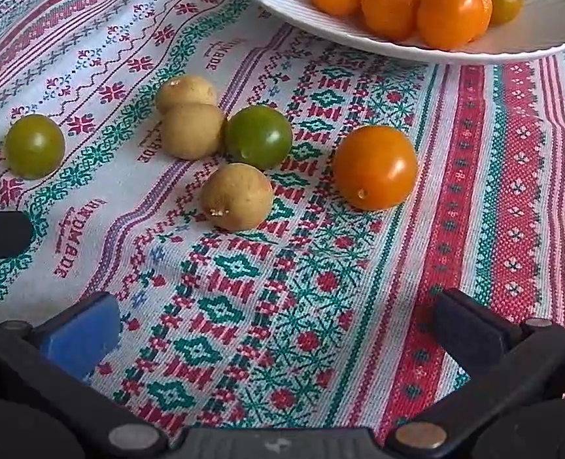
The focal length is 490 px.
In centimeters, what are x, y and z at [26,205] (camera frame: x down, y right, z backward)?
(-0.8, -11.1, -19.0)

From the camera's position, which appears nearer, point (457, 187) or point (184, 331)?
point (184, 331)

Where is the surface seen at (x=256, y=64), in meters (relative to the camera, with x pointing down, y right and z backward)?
(-0.086, -0.014, -0.245)

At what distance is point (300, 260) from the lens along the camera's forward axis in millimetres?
169

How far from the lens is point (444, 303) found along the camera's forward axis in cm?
12.8

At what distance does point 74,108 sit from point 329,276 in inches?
6.58

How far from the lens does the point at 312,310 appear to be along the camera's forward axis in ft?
0.52

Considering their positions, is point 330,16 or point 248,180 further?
point 330,16

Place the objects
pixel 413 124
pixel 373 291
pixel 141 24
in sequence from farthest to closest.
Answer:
pixel 141 24 > pixel 413 124 > pixel 373 291

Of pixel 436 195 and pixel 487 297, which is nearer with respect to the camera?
pixel 487 297

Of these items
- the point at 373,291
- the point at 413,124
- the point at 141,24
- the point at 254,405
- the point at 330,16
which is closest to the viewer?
the point at 254,405

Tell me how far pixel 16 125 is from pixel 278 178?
121mm

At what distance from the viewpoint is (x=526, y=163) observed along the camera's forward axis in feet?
0.63

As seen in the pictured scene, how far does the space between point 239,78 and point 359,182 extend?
0.338 feet

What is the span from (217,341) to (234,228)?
4.3cm

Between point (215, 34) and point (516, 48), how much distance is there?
17.0 cm

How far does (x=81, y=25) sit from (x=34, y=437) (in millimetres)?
309

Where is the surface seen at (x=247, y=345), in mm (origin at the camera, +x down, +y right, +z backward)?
(37, -11, -153)

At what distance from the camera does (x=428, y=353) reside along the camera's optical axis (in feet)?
0.48

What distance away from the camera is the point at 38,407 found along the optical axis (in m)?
0.06

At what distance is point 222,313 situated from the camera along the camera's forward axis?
162 millimetres

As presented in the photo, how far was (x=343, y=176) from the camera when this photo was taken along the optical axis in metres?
0.18

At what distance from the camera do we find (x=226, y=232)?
18.0 centimetres
